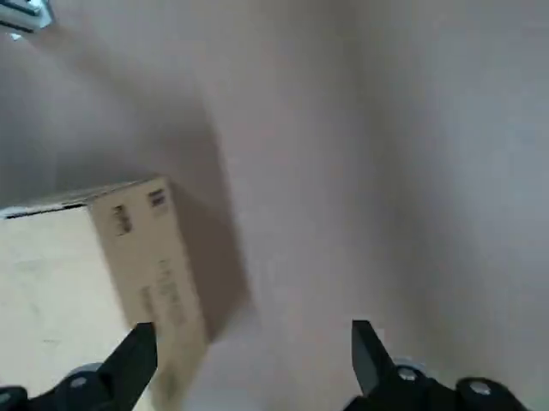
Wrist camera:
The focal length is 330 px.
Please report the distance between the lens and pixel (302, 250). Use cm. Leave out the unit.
56.7
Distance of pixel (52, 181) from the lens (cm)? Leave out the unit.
60.2
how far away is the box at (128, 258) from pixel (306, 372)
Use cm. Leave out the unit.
39.9
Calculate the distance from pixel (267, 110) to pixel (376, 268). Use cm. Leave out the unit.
31.4
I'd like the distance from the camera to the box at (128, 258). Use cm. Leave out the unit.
44.0
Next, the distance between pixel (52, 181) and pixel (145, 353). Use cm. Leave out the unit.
60.3
